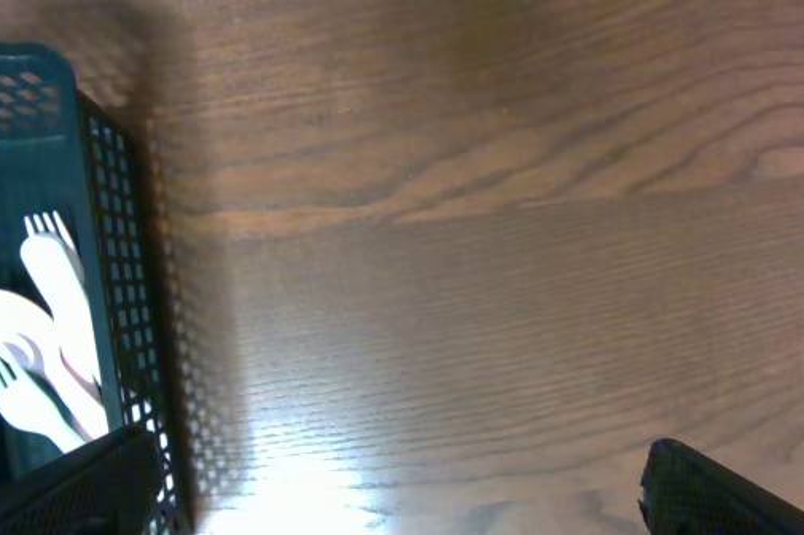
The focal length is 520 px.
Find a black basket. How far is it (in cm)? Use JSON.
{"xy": [10, 150], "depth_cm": 30.5}
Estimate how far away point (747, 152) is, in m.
0.316
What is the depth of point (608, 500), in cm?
32.1
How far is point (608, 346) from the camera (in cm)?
31.9
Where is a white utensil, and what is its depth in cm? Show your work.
Location: (24, 405)
Endpoints: (8, 422), (42, 391)
Size in pixels = √((42 − 8)² + (422 − 391)²) = 46 px
Real size ≈ 2.6 cm
Distance = focal length × real size ÷ size in pixels = 520 × 2.6 ÷ 46 = 29.4 cm
